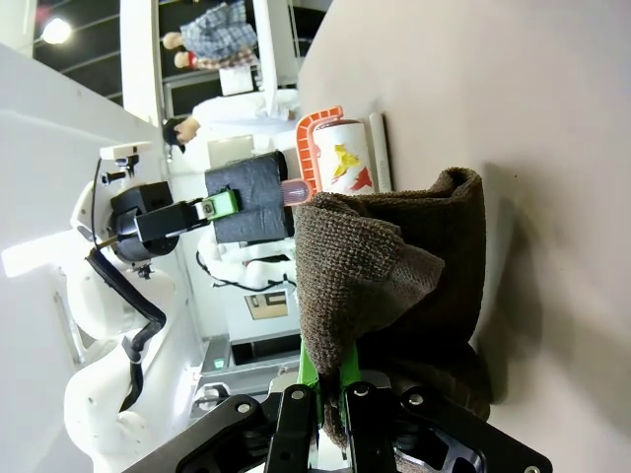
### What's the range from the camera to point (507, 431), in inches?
approx. 6.9 inches

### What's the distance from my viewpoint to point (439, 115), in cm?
approx. 20.9 centimeters

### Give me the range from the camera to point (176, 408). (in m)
approx. 3.866 meters

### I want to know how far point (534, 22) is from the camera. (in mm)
approx. 107 millimeters

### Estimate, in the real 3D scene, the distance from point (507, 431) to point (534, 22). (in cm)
approx. 21.7 centimeters

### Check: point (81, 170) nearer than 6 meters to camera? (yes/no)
yes

